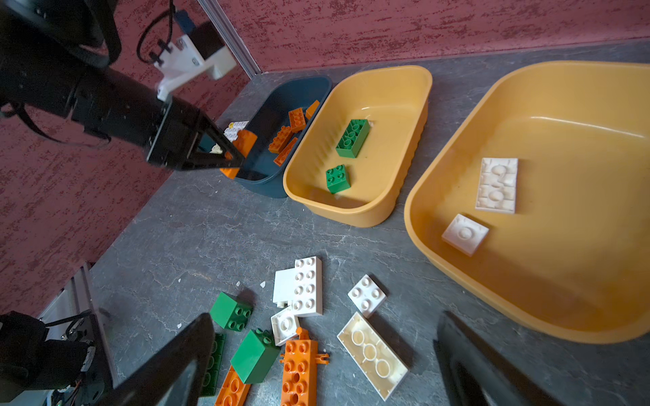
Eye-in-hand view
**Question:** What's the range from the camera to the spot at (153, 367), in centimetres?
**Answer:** 6.5 centimetres

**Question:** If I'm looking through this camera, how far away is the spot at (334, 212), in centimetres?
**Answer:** 26.8 centimetres

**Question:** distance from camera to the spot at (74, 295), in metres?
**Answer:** 0.545 metres

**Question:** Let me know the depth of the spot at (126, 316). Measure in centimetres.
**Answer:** 42.7 centimetres

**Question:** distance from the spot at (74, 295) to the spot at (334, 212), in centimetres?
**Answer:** 69.7 centimetres

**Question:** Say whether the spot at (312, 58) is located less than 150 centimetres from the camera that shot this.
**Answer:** yes

